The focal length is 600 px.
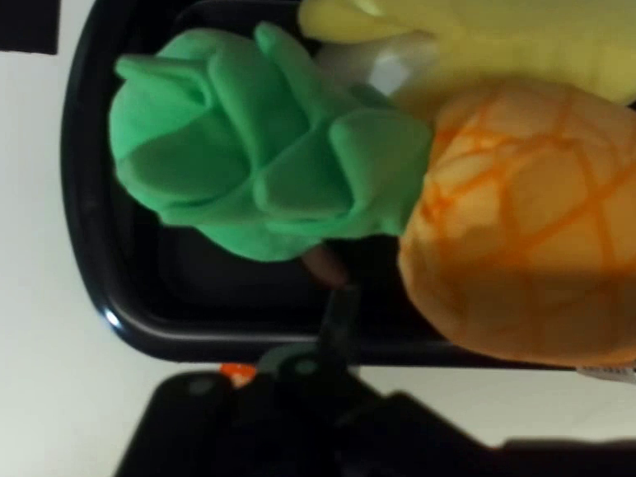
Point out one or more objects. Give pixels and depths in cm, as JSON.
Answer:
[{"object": "yellow elongated toy", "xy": [533, 25], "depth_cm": 18.2}, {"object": "green leafy soft toy", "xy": [268, 148], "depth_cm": 17.4}]

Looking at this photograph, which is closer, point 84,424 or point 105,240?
point 105,240

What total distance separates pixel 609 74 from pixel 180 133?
5.34 inches

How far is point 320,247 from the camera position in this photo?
0.737 feet

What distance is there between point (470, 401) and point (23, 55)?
22.7cm

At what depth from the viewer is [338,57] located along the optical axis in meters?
0.197

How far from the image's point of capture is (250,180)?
18.1cm

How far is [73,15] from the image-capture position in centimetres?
25.5

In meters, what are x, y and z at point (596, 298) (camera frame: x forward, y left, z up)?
(0.134, -0.065, -0.014)

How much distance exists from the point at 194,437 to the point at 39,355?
0.185 meters

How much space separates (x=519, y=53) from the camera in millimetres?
183

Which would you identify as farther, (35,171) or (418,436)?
(35,171)

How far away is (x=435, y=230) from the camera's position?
0.138 metres

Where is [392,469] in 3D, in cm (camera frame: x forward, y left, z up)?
(8.4, -1.0, -3.2)

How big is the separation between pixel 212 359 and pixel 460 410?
10.1 centimetres

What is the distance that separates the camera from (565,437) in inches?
9.46

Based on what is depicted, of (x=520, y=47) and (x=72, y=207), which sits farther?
(x=72, y=207)

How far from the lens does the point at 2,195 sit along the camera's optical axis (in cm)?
26.0
